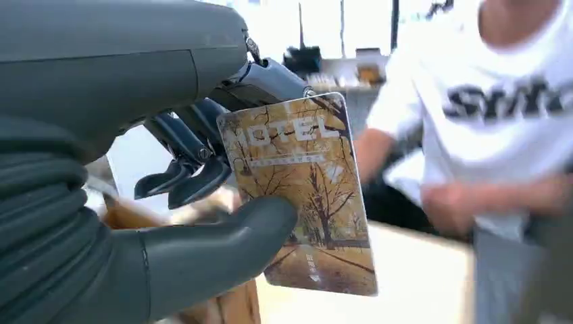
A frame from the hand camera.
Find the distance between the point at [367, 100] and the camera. ~2.59 m
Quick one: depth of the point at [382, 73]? ~2.65 m
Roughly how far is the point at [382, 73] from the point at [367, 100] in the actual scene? ~0.31 m
